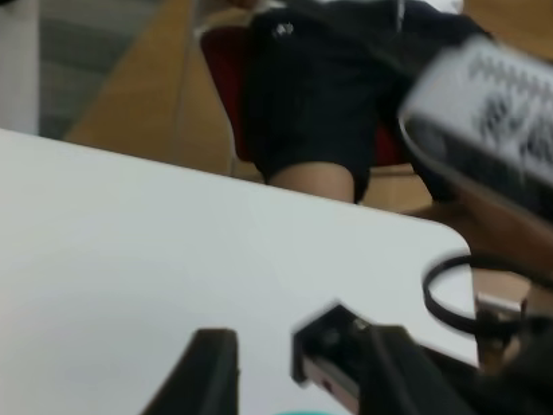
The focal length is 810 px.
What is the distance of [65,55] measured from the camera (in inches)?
83.13

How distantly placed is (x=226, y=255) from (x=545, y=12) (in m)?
2.713

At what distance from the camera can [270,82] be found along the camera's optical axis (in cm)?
119.9

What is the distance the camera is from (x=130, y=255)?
0.565 metres

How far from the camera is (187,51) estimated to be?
1579 mm

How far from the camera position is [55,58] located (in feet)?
6.865

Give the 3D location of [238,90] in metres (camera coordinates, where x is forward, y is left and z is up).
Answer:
(1.312, 0.062, 0.189)

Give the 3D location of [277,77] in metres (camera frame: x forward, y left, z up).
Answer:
(1.193, -0.001, 0.192)

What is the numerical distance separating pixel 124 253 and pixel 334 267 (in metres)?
0.149

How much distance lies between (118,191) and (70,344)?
0.511 ft

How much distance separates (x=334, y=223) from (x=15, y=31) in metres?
1.059

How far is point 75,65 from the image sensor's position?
2081 mm

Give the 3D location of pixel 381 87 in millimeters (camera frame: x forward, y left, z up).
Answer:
(1225, -159, 180)

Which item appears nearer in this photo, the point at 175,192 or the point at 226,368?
the point at 226,368

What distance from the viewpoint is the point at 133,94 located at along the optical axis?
200.4cm

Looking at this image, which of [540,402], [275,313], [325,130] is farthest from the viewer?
[325,130]

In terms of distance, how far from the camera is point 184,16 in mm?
2387

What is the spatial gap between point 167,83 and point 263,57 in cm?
87.7

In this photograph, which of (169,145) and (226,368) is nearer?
(226,368)

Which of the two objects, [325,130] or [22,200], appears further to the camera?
[325,130]

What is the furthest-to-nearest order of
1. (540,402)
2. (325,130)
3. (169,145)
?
(169,145), (325,130), (540,402)

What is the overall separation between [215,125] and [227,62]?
312 mm

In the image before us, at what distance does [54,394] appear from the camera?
0.468 meters
